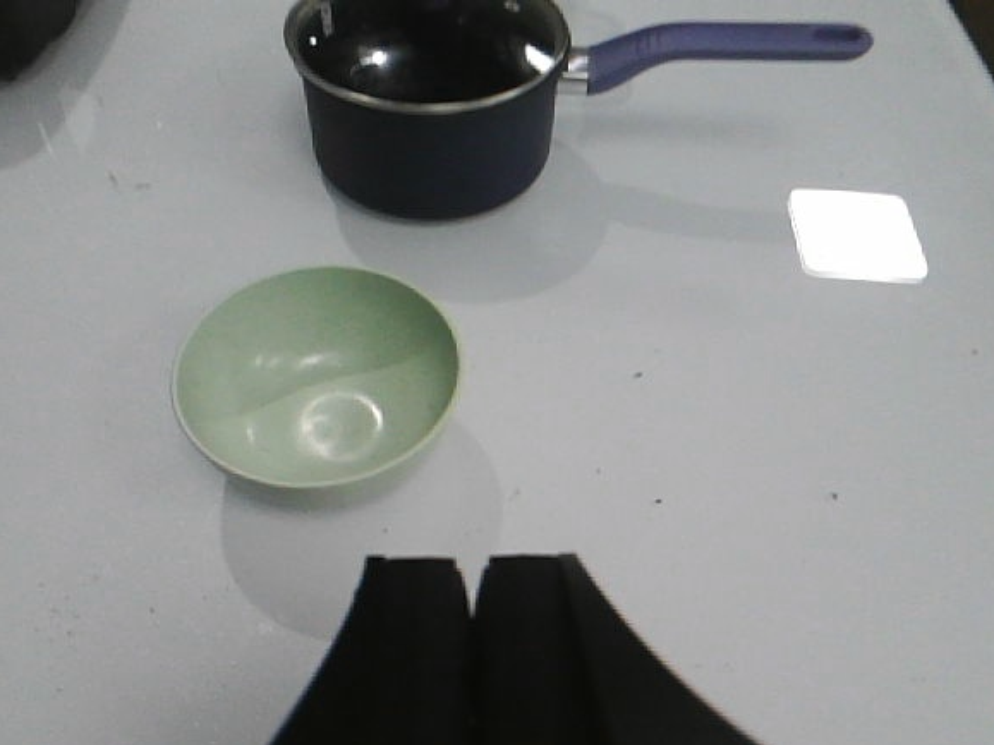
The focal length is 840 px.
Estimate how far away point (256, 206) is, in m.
0.548
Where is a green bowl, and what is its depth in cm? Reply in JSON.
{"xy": [315, 381], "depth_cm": 46.5}
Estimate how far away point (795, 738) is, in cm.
35.4
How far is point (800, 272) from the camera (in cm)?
52.1
